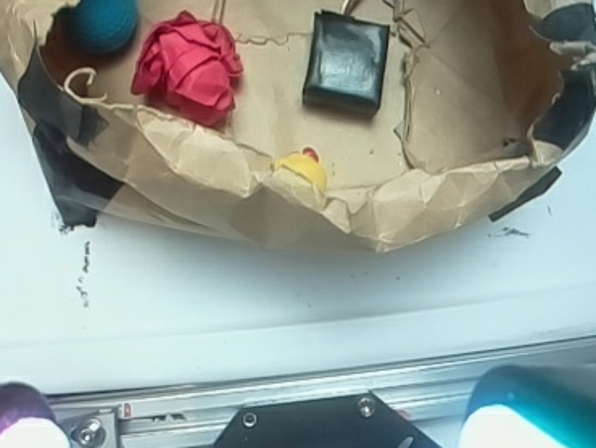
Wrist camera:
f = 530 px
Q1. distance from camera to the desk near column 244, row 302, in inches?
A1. Depth: 11.5 in.

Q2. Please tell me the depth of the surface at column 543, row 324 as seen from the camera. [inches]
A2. About 11.9 in from the camera.

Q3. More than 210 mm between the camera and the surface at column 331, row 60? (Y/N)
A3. Y

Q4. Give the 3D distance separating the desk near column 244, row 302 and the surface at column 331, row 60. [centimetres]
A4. Straight line: 14.0 cm.

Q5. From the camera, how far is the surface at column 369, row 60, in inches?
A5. The depth is 11.4 in.

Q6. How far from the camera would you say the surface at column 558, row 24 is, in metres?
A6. It's about 0.210 m away.

